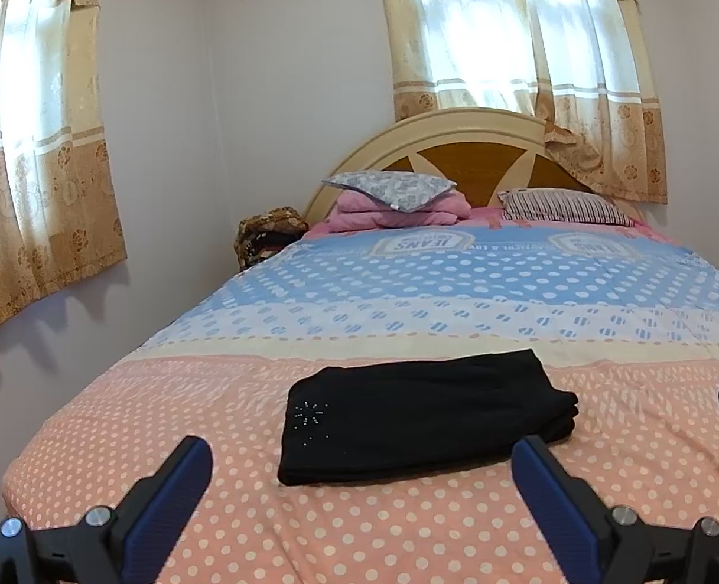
Compute the depth of the folded pink blanket @ column 397, row 219 in camera coordinates. Use mm. Reply in plain English. The camera sees the folded pink blanket @ column 397, row 219 at a depth of 1406 millimeters.
For this image, determine the depth of the bedspread @ column 370, row 570. Use mm. Reply in plain English. The bedspread @ column 370, row 570 lies at roughly 202 millimeters from the camera.
Please report the distance between the lens and point column 480, row 454. Use mm. Reply in plain English. From where the picture was taken, point column 480, row 454 is about 290 millimeters away.
I'd like the distance from the camera to point column 371, row 368. Use mm. Reply in plain English. The range from the camera to point column 371, row 368 is 415 millimeters.
What's the distance to point column 67, row 377 from the camera position (mm)? Reply in plain English. From the viewpoint of this photo, point column 67, row 377 is 1000 millimeters away.
